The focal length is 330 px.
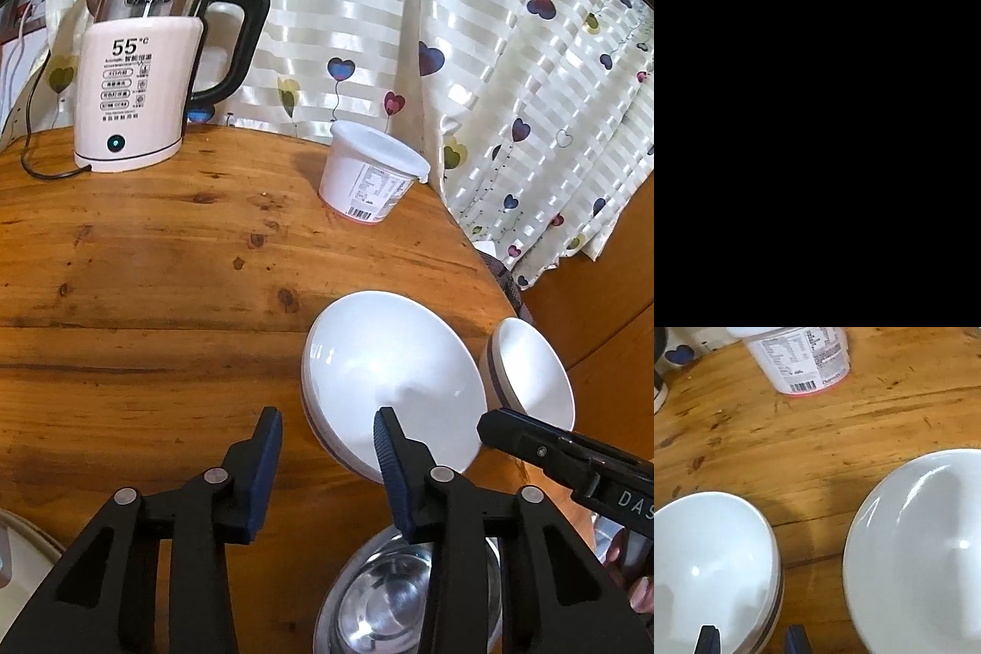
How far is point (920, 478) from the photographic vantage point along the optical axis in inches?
5.83

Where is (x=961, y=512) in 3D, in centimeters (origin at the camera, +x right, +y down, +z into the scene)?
(7.1, 0.8, 14.9)

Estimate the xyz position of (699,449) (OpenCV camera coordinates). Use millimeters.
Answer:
(-117, -44, 317)

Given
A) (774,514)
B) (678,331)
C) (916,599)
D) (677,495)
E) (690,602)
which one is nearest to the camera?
(916,599)

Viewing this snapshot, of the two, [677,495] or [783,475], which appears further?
[677,495]

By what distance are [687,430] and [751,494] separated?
0.155 meters

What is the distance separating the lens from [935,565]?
0.484ft

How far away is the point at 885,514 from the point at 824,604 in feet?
0.240

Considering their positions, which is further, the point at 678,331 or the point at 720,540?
the point at 678,331

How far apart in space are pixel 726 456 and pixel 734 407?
85 mm

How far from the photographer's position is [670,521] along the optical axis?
0.175m

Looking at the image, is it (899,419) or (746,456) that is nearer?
(899,419)

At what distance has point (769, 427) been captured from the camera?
0.305 m

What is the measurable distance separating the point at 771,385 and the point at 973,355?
22.7 centimetres

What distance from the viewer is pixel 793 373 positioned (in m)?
0.298

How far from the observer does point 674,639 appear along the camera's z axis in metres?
0.154

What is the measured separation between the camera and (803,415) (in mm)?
303

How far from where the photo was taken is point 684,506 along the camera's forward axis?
0.572 ft

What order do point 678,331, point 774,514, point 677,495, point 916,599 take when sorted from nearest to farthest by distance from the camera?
1. point 916,599
2. point 774,514
3. point 677,495
4. point 678,331

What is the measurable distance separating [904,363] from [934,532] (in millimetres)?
231

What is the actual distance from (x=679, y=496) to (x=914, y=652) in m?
0.244

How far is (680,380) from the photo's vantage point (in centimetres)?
46.2

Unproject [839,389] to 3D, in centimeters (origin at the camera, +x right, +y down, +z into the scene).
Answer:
(2.5, -10.1, 31.4)
